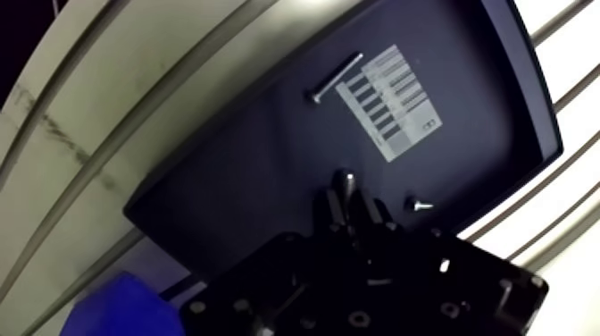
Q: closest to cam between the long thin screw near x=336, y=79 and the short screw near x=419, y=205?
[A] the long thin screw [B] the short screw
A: [A]
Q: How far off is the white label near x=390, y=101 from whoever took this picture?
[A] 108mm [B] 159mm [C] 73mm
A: [B]
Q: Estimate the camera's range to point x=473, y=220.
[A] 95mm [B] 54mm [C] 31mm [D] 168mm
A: [D]
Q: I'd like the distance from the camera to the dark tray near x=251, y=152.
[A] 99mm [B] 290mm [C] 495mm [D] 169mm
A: [D]
